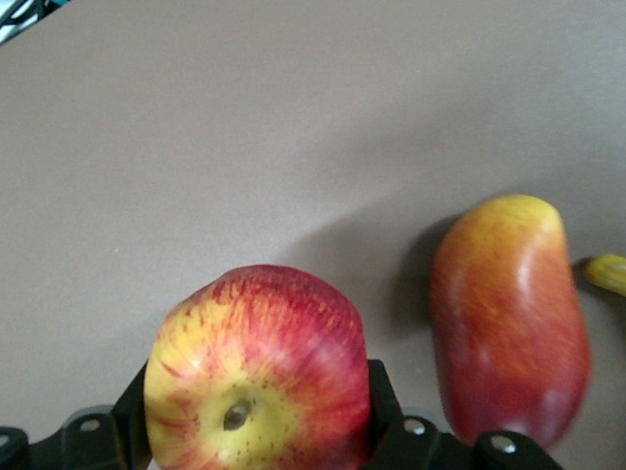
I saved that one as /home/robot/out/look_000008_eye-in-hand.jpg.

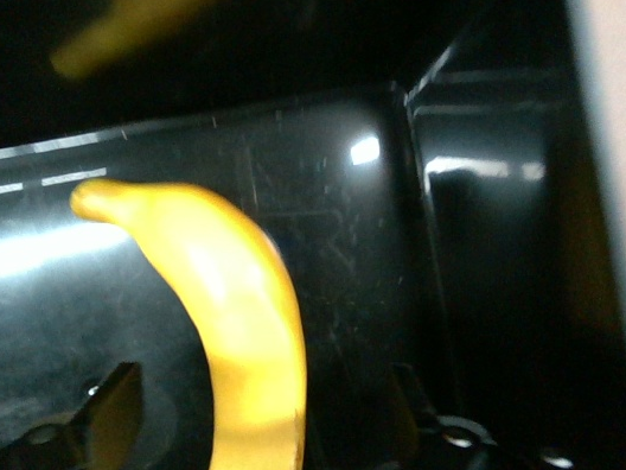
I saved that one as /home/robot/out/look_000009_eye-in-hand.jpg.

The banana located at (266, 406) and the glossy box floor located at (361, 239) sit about eight centimetres from each other.
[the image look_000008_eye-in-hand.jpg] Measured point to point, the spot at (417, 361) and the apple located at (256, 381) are fifteen centimetres apart.
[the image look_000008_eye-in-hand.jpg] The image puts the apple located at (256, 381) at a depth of twelve centimetres.
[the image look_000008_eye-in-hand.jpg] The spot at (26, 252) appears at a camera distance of twenty-eight centimetres.
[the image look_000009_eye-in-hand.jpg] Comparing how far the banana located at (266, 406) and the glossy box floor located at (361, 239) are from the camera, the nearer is the banana.
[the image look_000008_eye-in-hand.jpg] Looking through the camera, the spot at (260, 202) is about twenty-six centimetres away.
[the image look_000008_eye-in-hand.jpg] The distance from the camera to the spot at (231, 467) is twelve centimetres.
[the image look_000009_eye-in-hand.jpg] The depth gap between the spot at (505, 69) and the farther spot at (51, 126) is five centimetres.
